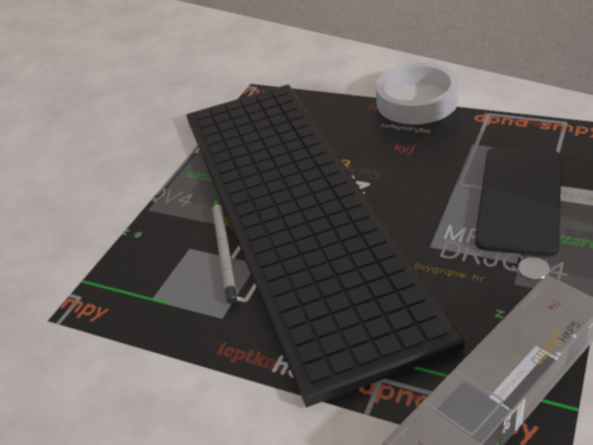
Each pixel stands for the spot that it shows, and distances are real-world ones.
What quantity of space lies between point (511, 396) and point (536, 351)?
42mm

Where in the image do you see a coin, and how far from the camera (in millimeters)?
(534,268), 596 millimeters

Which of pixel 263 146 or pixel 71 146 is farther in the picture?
pixel 71 146

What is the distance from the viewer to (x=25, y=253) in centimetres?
70.5

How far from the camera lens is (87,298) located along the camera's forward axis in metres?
0.645

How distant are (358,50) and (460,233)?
0.372 meters

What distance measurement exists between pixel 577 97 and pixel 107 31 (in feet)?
2.240

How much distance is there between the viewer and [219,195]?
2.346 ft

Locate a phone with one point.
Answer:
(520,202)

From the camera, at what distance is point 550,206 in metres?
0.641

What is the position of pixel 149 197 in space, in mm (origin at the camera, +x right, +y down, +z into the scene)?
(-155, -27, 747)

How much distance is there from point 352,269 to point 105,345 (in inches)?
8.64

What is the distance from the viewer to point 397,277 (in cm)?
58.8

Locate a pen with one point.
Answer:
(224, 254)

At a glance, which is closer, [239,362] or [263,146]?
[239,362]

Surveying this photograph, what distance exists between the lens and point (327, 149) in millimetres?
743

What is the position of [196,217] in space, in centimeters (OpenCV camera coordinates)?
(-10.0, -0.5, 71.0)

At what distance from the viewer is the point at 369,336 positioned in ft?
1.803

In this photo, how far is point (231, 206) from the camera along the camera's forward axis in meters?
0.694
